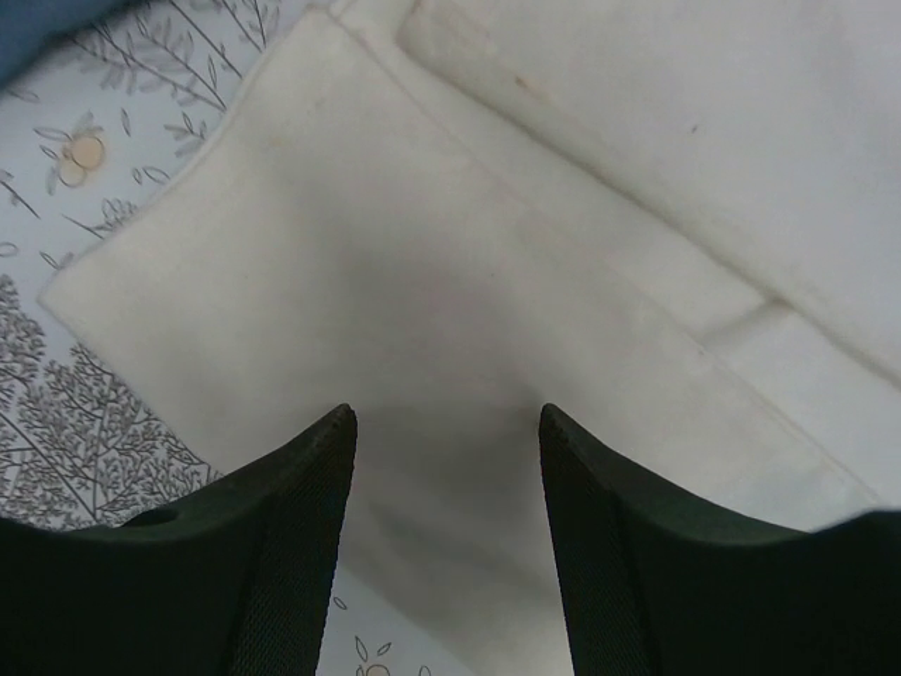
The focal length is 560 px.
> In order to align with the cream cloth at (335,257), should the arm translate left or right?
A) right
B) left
B
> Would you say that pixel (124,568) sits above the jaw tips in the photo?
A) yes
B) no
B
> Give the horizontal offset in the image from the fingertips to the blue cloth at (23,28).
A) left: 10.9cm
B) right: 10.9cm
A
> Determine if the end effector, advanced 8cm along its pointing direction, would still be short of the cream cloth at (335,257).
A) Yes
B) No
B
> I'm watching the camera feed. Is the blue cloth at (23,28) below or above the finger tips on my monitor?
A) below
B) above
B
